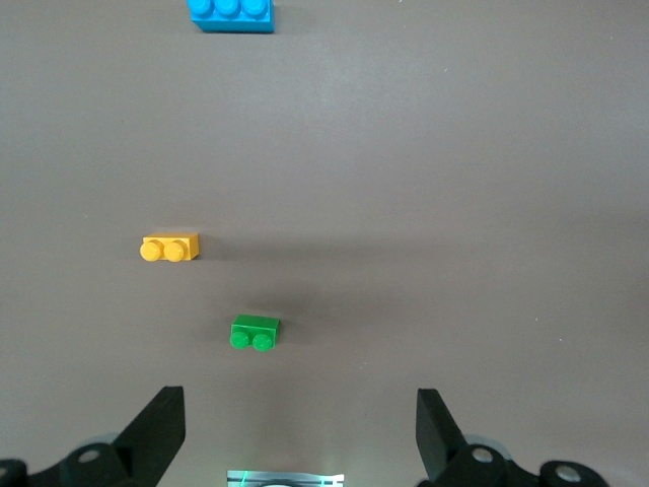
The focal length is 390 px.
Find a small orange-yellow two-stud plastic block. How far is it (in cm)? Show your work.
Location: (174, 248)
Endpoints: (169, 233), (169, 260)
Size in the image = 260 - 233 = 27 px
True size ≈ 3.6 cm
Depth = focal length * true size / size in the image = 390 * 3.6 / 27 = 52.0 cm
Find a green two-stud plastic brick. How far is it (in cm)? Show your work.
Location: (258, 332)
Endpoints: (231, 330), (276, 335)
Size in the image = sqrt((276 - 231)^2 + (335 - 330)^2) = 45 px
True size ≈ 6.4 cm
Depth = focal length * true size / size in the image = 390 * 6.4 / 45 = 55.5 cm
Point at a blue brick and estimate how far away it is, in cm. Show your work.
Location: (215, 15)
Endpoints: (191, 16), (273, 16)
Size in the image = 273 - 191 = 82 px
True size ≈ 9.7 cm
Depth = focal length * true size / size in the image = 390 * 9.7 / 82 = 46.1 cm
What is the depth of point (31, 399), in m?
0.617
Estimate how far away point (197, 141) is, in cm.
53.0
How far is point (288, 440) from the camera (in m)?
0.640
